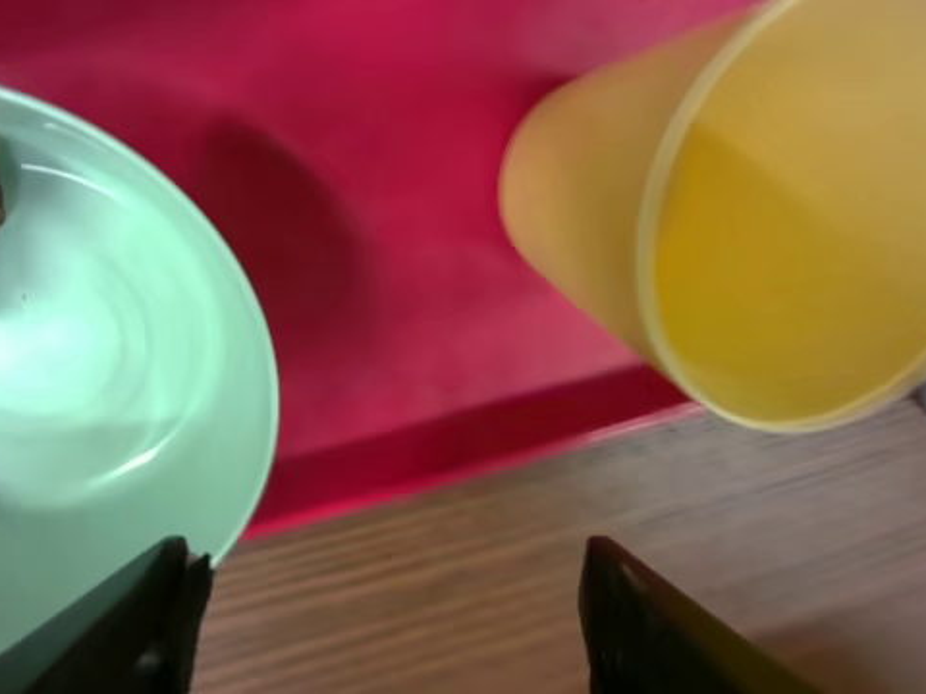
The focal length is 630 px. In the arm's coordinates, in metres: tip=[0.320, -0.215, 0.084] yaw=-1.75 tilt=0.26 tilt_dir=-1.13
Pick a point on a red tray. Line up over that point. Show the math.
Red tray: pixel (325, 112)
Spot straight below the gripper: (321, 372)
Gap right in the picture ≈ 0.002 m
Gap up in the picture ≈ 0.071 m
Picture right, in the arm's axes = (cos(yaw), sin(yaw)) = (cos(-1.75), sin(-1.75)) = (-0.178, -0.984)
Picture up, in the arm's axes = (-sin(yaw), cos(yaw)) = (0.984, -0.178)
Move = gap right * picture right + gap up * picture up = 0.002 * (-0.178, -0.984) + 0.071 * (0.984, -0.178) = (0.070, -0.015) m
Target = tip + move = (0.320, -0.215) + (0.070, -0.015) = (0.390, -0.230) m
Length of the move = sqrt(0.070^2 + (-0.015)^2) = 0.072 m
Lined up before the move (within 0.02 m)? 0.072 >= 0.02, so no
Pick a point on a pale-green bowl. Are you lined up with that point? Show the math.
Pale-green bowl: pixel (8, 446)
Spot straight below the gripper: (321, 372)
Gap right in the picture ≈ -0.085 m
Gap up in the picture ≈ -0.015 m
Picture right, in the arm's axes = (cos(yaw), sin(yaw)) = (cos(-1.75), sin(-1.75)) = (-0.178, -0.984)
Picture up, in the arm's axes = (-sin(yaw), cos(yaw)) = (0.984, -0.178)
Move = gap right * picture right + gap up * picture up = -0.085 * (-0.178, -0.984) + (-0.015) * (0.984, -0.178) = (0.000, 0.086) m
Target = tip + move = (0.320, -0.215) + (0.000, 0.086) = (0.320, -0.129) m
Length of the move = sqrt(0.000^2 + 0.086^2) = 0.086 m
Lined up (within 0.02 m)? 0.086 >= 0.02, so no
